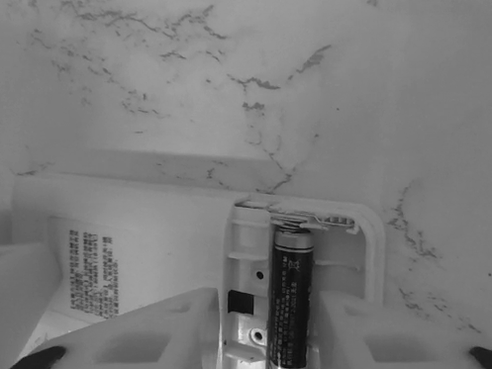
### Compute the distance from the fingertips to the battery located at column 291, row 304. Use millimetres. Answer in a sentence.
The gap from the gripper tips to the battery located at column 291, row 304 is around 6 mm.

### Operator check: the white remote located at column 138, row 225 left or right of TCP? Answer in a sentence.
To center on the white remote located at column 138, row 225, the arm must translate left.

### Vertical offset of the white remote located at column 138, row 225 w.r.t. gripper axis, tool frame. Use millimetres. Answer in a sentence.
On the wrist cam picture, the white remote located at column 138, row 225 is away from where the fingers aim, vertically, by 8 mm up.

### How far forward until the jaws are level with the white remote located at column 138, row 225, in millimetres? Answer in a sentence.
The white remote located at column 138, row 225 lies ahead of the gripper tips, along the gripper axis, by 23 mm.

